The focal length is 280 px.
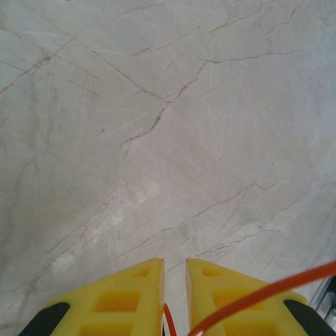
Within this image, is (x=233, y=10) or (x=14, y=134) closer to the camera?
(x=14, y=134)

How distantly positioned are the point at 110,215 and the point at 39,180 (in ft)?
0.115

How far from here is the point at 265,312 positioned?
0.059 m

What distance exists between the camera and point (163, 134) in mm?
137

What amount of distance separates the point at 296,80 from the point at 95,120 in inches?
6.31

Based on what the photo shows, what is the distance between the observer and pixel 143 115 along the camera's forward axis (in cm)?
12.9

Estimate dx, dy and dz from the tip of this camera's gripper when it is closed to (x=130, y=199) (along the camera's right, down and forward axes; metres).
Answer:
(-0.020, -0.021, 0.038)

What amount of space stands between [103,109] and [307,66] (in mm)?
173

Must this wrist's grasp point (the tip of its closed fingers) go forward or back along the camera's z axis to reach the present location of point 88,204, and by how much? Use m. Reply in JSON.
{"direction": "forward", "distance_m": 0.025}

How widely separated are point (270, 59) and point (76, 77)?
0.435 feet

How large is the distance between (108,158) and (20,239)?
0.046 m

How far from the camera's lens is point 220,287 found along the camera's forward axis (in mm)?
70

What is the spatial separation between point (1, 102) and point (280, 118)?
172mm

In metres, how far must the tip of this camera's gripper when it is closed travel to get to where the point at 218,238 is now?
0.083

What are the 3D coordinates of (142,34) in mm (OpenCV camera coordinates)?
(-12, -60, 124)

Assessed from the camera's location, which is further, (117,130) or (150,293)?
(117,130)

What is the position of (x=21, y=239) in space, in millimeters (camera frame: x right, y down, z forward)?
(-55, 27, 104)

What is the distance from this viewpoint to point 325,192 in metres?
0.254

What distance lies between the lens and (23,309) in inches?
4.22

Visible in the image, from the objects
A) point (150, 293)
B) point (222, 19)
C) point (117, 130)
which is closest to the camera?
point (150, 293)

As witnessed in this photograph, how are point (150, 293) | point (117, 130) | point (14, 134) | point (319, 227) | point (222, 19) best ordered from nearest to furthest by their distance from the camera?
point (150, 293) → point (14, 134) → point (117, 130) → point (222, 19) → point (319, 227)

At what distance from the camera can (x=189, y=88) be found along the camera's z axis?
14.4 centimetres

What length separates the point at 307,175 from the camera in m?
0.230

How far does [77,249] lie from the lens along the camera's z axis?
11.8 centimetres

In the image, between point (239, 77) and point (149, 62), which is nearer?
point (149, 62)

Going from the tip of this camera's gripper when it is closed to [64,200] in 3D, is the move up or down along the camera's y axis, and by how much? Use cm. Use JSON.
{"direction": "up", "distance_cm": 2.3}

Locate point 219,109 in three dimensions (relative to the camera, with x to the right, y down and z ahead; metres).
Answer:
(0.030, -0.034, 0.158)
